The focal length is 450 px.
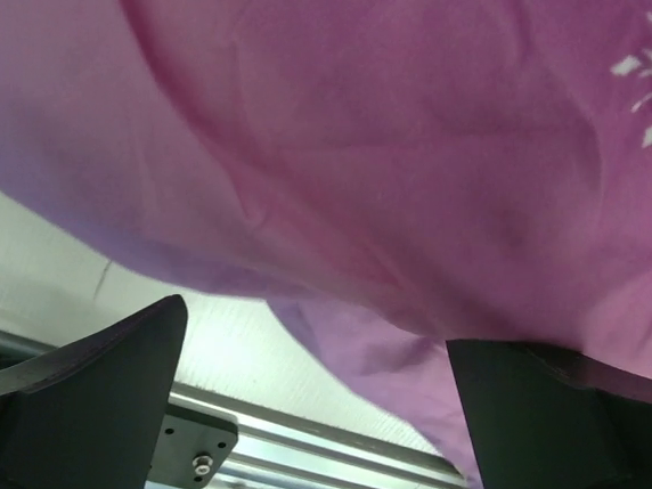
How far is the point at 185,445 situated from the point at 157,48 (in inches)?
10.79

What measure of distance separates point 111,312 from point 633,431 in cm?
27.0

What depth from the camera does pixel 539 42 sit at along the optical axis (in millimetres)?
161

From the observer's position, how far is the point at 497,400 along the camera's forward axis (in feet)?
0.345

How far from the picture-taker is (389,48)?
0.162 meters

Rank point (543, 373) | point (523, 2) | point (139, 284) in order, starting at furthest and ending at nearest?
point (139, 284) > point (523, 2) > point (543, 373)

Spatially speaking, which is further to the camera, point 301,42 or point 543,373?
point 301,42

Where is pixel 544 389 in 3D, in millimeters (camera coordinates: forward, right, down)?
(84, 41, 27)

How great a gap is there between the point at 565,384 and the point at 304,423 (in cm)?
29.5

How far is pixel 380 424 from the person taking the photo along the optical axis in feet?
1.164

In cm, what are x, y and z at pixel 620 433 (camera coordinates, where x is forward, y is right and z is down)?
(6.3, 4.1, 2.7)

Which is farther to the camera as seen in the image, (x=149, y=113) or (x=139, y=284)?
(x=139, y=284)

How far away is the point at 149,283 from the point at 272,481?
212mm

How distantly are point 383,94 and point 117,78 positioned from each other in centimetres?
9.8

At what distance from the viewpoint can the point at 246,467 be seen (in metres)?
0.350

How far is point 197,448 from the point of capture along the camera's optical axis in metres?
0.325

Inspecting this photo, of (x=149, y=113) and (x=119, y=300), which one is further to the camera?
(x=119, y=300)

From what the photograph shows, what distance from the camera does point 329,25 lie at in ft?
0.536

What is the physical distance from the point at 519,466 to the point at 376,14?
14.9cm

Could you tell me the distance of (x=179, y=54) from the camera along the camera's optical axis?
0.542 ft

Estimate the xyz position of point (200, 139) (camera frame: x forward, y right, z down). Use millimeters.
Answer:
(164, -47, -38)

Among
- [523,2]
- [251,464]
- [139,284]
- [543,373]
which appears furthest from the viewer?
[251,464]

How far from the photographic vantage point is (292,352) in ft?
1.006
